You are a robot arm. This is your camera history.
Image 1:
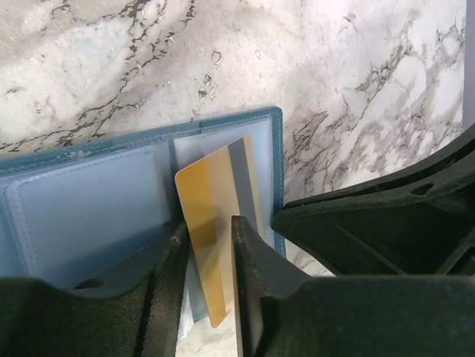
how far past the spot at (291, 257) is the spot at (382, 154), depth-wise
Around 6.8 centimetres.
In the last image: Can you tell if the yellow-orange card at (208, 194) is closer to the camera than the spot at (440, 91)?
Yes.
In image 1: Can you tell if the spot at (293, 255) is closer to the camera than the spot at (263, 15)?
No.
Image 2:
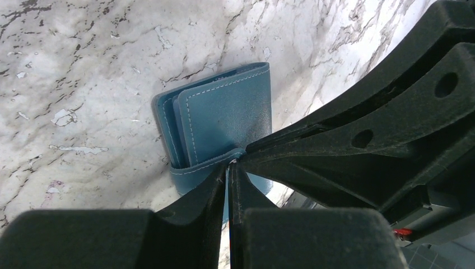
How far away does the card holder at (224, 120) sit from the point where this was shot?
Around 14.3 centimetres.
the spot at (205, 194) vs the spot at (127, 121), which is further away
The spot at (127, 121).
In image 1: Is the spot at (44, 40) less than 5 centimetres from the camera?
No.
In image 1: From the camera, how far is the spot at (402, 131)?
Around 31.7 centimetres.
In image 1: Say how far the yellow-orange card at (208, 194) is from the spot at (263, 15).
Around 9.8 centimetres.
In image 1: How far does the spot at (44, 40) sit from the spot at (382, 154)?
Around 27.4 centimetres.
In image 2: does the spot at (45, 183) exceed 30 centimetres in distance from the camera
No.
